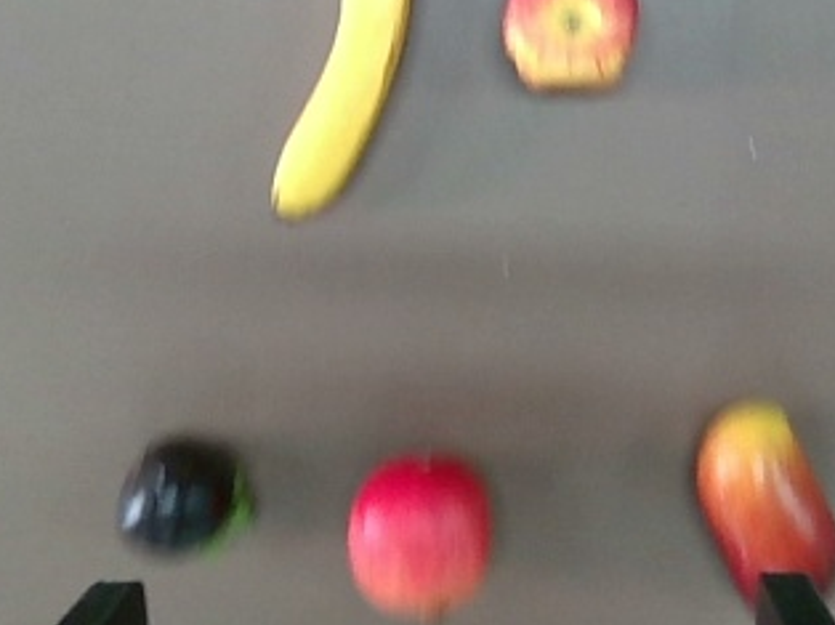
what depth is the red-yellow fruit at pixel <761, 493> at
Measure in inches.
21

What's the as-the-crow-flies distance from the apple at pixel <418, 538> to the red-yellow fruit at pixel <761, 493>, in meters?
0.18

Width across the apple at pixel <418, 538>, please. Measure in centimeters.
7

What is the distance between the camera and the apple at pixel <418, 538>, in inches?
21

